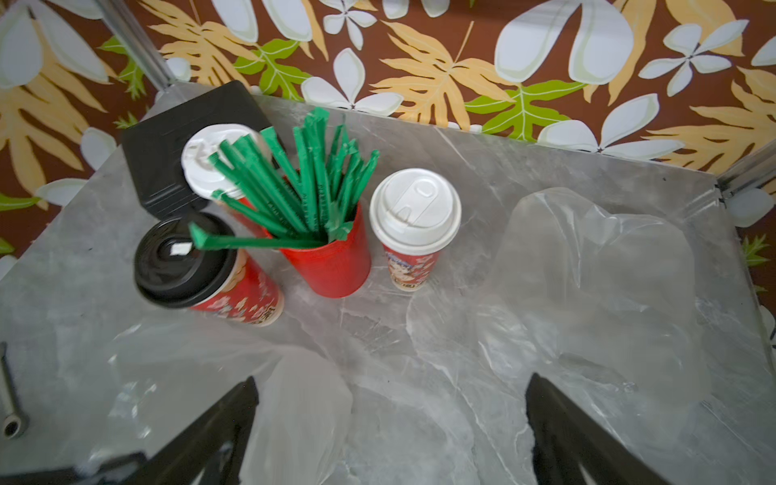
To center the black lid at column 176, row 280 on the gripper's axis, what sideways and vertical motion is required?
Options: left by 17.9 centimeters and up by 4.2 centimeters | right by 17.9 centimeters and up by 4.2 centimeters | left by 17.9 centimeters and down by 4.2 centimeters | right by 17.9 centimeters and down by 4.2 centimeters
left by 17.9 centimeters and down by 4.2 centimeters
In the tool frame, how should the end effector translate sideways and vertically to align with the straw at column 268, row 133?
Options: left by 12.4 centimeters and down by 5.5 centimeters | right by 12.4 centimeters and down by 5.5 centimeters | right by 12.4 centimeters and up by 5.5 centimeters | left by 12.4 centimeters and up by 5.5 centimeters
left by 12.4 centimeters and up by 5.5 centimeters
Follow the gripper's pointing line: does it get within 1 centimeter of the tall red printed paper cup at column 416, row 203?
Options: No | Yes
No
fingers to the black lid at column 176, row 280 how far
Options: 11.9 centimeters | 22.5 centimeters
22.5 centimeters
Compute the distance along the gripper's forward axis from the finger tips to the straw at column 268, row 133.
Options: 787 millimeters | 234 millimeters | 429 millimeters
234 millimeters
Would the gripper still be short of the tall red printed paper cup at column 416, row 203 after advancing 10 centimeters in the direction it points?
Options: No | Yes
Yes
